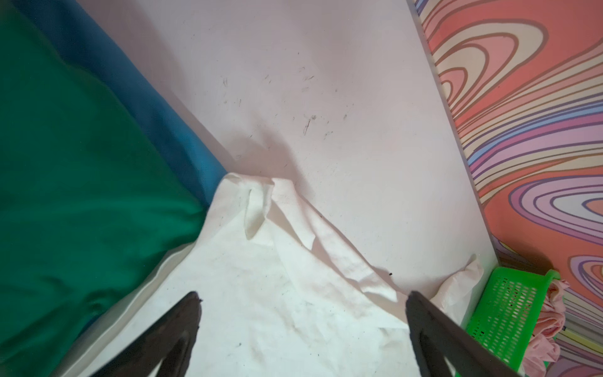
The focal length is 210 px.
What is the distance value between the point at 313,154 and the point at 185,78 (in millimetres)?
133

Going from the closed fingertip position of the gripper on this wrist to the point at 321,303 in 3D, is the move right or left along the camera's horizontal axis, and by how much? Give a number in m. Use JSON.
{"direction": "right", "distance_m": 0.024}

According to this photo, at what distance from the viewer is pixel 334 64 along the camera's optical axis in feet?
0.758

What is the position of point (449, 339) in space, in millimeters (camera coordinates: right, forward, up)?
(48, 69, -47)

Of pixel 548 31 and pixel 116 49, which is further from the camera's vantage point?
pixel 548 31

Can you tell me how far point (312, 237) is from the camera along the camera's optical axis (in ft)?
0.801

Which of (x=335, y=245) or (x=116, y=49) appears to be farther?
(x=335, y=245)

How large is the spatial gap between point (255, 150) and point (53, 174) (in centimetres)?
12.8

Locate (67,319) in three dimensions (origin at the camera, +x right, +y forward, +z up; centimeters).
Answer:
(-14.0, 12.5, -7.4)

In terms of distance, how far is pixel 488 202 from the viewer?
18.95 inches

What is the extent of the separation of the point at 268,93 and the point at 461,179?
0.392 metres

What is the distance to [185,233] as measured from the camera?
0.149 m

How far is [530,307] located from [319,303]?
0.508 metres

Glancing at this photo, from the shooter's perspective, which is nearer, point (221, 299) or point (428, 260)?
point (221, 299)

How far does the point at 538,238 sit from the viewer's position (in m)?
0.467

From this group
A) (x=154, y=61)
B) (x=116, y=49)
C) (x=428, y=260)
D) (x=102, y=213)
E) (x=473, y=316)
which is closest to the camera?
(x=102, y=213)

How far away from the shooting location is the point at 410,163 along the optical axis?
31.7 centimetres

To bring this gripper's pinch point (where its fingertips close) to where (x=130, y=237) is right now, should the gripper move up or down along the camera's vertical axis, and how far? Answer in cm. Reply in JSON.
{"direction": "up", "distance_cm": 2.1}

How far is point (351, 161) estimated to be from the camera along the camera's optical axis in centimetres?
26.2

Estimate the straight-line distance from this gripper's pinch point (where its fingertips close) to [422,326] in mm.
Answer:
49

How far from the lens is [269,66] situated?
197 millimetres

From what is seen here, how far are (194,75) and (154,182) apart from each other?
3.64 inches

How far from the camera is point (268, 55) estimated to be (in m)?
0.196

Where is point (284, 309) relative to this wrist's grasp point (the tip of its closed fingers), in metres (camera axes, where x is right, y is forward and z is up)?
(-0.021, 0.150, -0.083)

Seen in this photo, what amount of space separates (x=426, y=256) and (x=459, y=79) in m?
0.280

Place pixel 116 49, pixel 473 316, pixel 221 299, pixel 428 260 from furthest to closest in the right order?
1. pixel 473 316
2. pixel 428 260
3. pixel 221 299
4. pixel 116 49

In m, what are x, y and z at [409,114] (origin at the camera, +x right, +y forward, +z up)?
(0.152, 0.301, 0.095)
